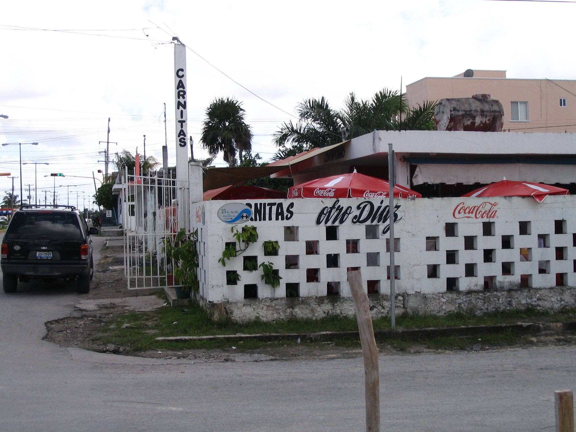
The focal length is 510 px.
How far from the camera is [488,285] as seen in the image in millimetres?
8852

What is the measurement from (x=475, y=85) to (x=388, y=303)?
2914cm

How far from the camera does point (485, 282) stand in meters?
8.87

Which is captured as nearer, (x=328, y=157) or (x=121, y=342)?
(x=121, y=342)

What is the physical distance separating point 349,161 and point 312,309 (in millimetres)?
5973

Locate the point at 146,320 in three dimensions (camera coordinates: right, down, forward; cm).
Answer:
(-246, 182, 885)

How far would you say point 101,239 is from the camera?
114 feet

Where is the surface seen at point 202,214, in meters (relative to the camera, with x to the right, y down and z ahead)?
(-1.40, -0.02, 8.36)

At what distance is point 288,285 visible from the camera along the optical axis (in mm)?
8211

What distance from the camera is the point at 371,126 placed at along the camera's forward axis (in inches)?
706

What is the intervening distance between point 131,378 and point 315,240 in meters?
3.53

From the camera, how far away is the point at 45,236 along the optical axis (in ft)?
37.3

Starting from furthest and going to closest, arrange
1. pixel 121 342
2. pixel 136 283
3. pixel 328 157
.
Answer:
1. pixel 328 157
2. pixel 136 283
3. pixel 121 342

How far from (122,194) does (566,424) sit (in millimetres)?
30444

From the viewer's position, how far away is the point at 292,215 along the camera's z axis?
8.09 m

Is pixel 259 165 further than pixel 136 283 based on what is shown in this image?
Yes

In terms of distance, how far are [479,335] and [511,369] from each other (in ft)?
5.10

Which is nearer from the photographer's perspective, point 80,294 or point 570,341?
point 570,341

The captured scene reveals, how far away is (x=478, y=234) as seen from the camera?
28.1 feet

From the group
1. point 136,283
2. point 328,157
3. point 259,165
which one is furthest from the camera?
point 259,165

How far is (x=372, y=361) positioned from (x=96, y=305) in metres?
8.32

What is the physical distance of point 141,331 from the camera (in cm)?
800

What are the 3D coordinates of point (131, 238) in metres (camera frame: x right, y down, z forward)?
(-7.57, 1.11, 24.59)
